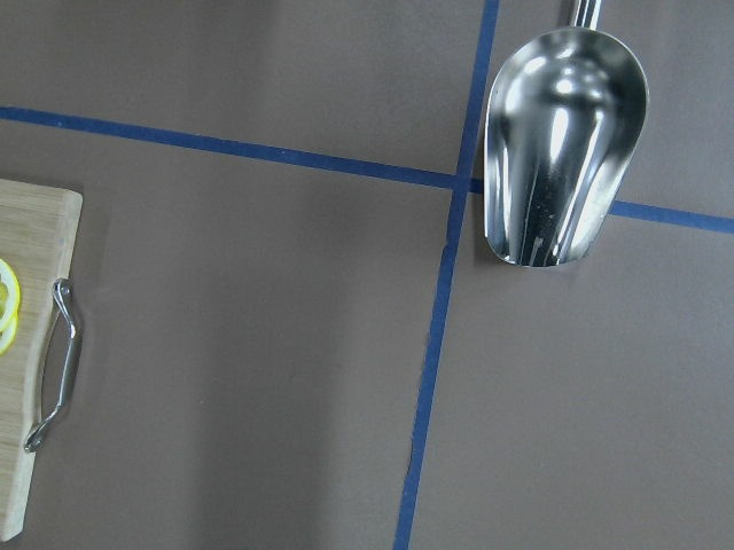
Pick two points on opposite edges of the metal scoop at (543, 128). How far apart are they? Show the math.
Real span ≈ 9.5 cm
Opposite edges: (487, 109), (631, 159)
Span in the image = √((631 - 487)² + (159 - 109)²) = 152 px
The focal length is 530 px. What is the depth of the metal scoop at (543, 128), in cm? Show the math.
Depth = focal length × real span / span in the image = 530 × 9.5 / 152 = 33.1 cm
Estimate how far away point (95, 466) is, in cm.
36.5
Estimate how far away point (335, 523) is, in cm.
35.9
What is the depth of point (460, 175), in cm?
36.5
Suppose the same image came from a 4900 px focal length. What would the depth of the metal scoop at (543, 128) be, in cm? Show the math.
Depth = focal length × real span / span in the image = 4900 × 9.5 / 152 = 306.2 cm
